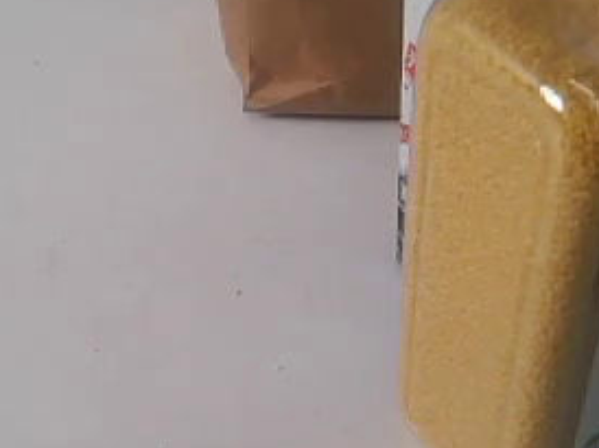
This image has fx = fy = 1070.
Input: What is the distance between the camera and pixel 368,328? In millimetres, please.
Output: The distance from the camera to pixel 368,328 is 286 millimetres.
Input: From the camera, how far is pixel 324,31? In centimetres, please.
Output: The camera sees pixel 324,31 at a depth of 32.4 centimetres.
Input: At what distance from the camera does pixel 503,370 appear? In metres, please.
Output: The z-distance from the camera to pixel 503,370 is 0.206 metres.
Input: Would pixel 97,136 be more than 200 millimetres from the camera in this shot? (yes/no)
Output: Yes.
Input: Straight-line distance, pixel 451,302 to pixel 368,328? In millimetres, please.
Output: Taking depth into account, pixel 451,302 and pixel 368,328 are 73 millimetres apart.
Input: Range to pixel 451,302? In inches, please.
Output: The depth of pixel 451,302 is 8.5 inches.
